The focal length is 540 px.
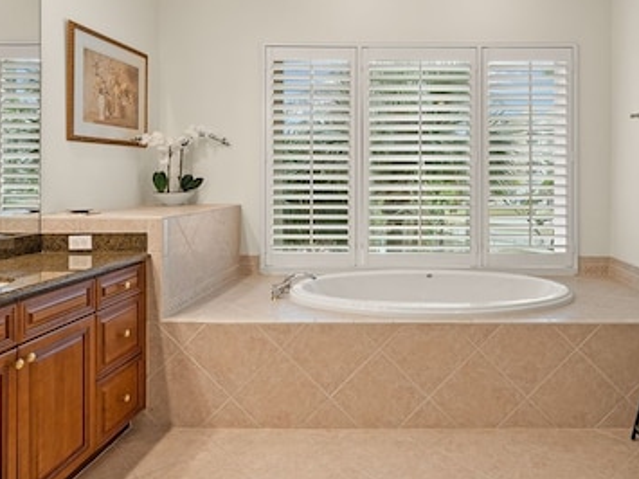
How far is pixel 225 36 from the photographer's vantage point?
3.76m

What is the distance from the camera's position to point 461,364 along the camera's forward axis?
259 centimetres

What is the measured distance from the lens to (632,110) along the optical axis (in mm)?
3049

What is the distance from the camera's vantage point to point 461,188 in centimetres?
353

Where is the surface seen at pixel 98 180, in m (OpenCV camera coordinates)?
(-1.22, -0.35, 3.32)

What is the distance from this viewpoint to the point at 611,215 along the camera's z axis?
343 cm

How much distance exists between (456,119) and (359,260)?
3.79ft

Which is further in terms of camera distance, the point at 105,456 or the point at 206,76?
the point at 206,76

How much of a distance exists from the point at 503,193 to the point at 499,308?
3.71 ft

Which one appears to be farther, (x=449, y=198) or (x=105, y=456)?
(x=449, y=198)

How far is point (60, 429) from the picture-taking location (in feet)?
7.40

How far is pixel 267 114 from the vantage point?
3.73 m

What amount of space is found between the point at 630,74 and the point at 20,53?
10.8 feet

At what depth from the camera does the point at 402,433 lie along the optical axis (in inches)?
104

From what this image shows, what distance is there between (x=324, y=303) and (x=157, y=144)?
1586 mm

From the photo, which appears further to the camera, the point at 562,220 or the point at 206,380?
the point at 562,220

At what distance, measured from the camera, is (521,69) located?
11.2ft

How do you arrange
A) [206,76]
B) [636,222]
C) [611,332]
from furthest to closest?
1. [206,76]
2. [636,222]
3. [611,332]

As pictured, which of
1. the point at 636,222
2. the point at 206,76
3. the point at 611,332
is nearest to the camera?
the point at 611,332

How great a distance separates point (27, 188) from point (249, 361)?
4.21 ft

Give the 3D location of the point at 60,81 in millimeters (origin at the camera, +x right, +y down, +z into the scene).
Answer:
(-1276, -808, 2936)

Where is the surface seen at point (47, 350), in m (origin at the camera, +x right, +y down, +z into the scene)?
(-0.93, 0.38, 2.16)

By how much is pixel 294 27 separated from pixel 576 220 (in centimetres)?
233
